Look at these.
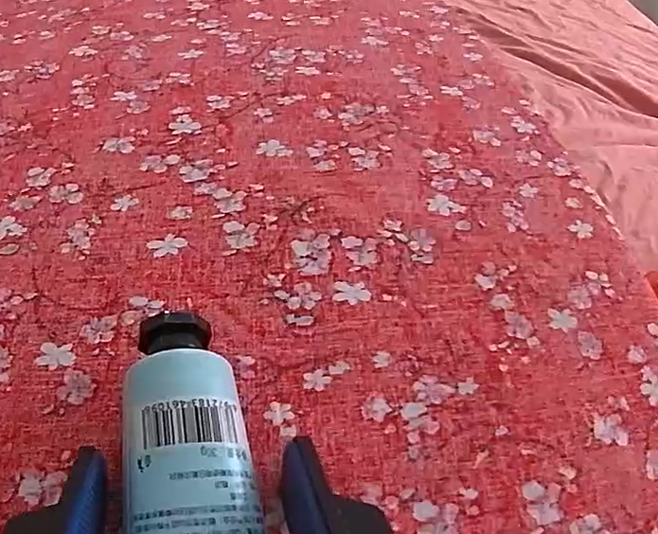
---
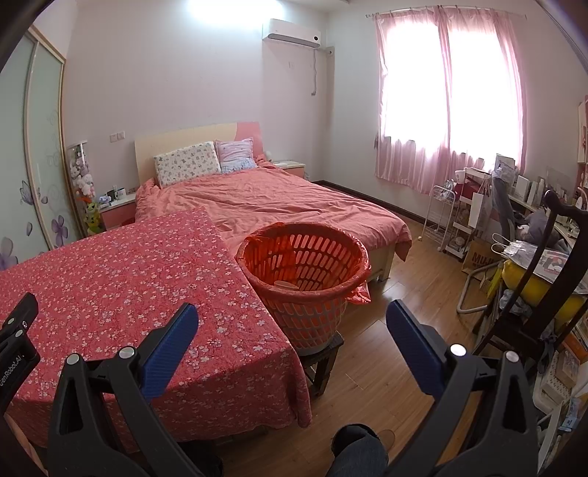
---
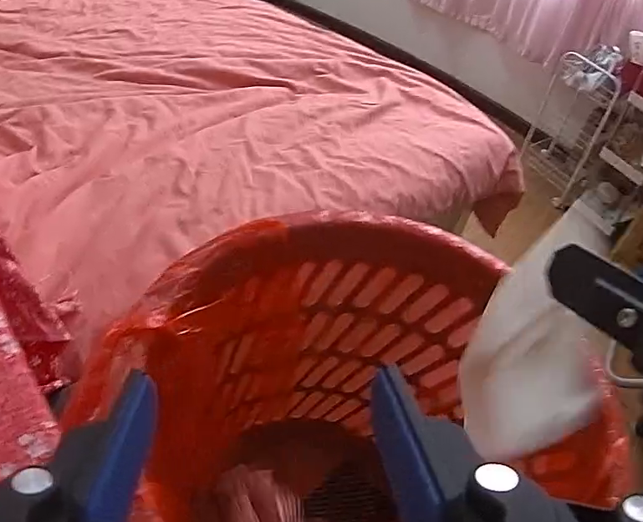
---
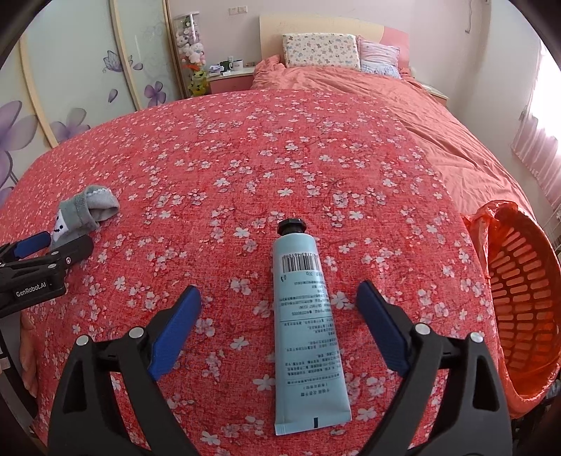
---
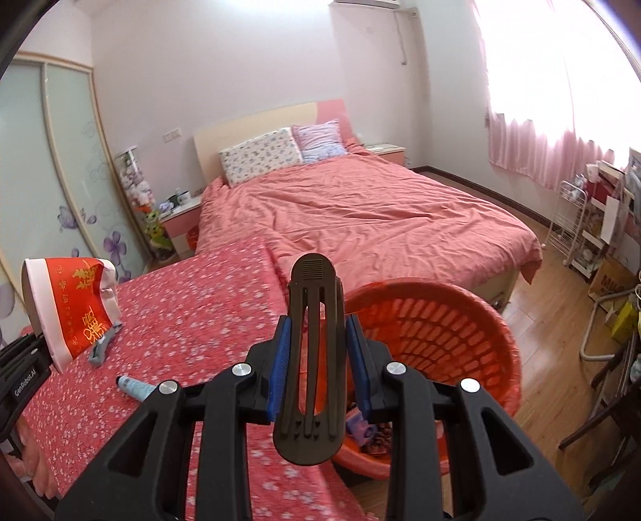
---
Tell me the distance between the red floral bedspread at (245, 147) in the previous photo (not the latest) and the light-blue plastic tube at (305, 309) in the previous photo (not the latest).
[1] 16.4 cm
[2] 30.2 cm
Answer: 1
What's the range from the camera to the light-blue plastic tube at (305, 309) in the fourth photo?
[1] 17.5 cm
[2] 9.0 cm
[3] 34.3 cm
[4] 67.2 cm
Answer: 2
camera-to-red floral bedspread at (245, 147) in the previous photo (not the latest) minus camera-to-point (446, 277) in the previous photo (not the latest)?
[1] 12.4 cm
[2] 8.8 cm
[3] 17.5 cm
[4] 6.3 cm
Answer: 2
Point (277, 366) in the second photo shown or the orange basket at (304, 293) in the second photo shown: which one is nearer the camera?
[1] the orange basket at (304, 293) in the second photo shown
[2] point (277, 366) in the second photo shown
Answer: 2
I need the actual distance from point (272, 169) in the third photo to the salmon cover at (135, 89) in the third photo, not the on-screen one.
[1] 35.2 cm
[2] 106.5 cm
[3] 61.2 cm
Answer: 1
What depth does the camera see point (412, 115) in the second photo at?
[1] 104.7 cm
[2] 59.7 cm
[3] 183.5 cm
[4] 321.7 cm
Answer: 3
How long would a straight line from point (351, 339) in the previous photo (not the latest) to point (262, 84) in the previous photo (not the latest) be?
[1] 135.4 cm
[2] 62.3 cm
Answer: 1
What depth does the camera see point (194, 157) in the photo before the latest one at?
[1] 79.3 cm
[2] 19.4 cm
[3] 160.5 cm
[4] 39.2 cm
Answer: 2
